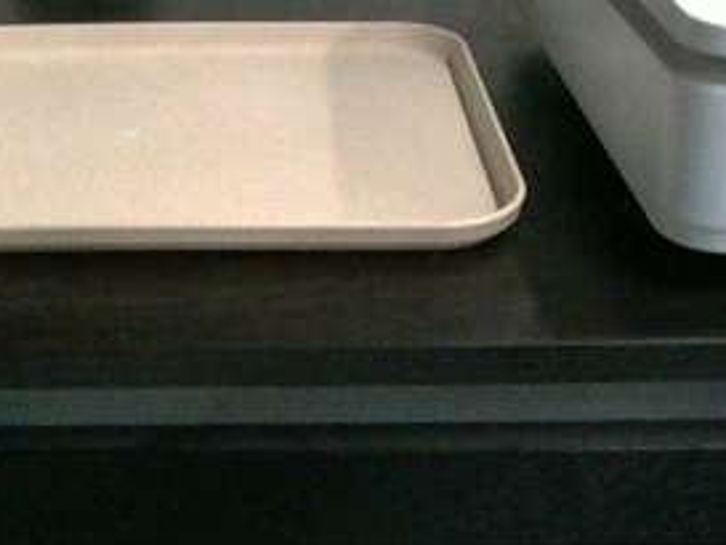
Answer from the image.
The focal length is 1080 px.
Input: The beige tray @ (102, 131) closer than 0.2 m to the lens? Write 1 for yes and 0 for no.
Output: 0
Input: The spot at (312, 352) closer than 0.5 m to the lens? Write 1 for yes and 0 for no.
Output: 1
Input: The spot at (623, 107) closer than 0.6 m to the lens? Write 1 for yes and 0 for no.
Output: 1
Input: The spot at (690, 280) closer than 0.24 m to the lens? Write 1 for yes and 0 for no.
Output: 0
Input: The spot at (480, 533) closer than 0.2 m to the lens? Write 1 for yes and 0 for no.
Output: 0
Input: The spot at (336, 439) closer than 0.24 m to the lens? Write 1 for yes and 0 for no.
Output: 0
